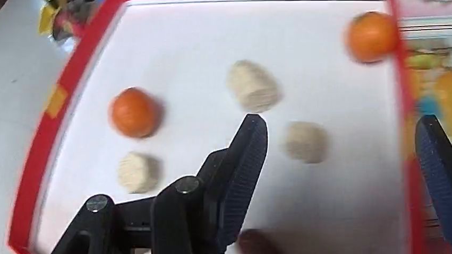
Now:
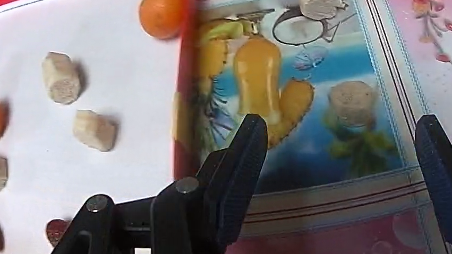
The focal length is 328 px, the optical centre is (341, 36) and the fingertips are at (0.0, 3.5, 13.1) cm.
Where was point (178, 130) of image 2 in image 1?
[407, 147]
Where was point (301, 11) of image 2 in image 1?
out of view
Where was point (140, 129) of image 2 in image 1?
[353, 143]
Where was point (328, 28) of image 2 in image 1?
out of view
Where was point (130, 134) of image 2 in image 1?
[342, 147]
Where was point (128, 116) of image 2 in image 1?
[335, 130]
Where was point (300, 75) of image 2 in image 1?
out of view
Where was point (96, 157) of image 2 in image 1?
[302, 167]
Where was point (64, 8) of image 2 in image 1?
[231, 15]
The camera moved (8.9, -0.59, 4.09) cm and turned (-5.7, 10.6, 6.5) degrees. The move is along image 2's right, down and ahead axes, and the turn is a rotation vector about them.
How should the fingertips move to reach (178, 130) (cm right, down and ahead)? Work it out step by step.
Same point in image 1: (407, 147)
Lens distortion: too large to triangulate
Estimated depth ≈ 13.4 cm
Right of the camera ≈ -7.5 cm
Down from the camera ≈ 4.4 cm
From the fingertips = (right, down, depth) - fingertips = (-7.5, 4.4, 13.4) - (0.0, 3.5, 13.1) = (-7.5, 0.9, 0.3) cm
Between the fingers? no
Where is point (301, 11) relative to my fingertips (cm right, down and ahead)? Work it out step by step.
Same point in image 1: out of view, so can't triangulate
Estimated depth ≈ 19.7 cm
Right of the camera = (x - centre x) * depth / focal length = (301 - 341) * 19.7 / 328 = -2.4 cm
Down from the camera = (y - centre y) * depth / focal length = (11 - 36) * 19.7 / 328 = -1.5 cm
From the fingertips = (right, down, depth) - fingertips = (-2.4, -1.5, 19.7) - (0.0, 3.5, 13.1) = (-2.4, -5.0, 6.6) cm
Between the fingers? no
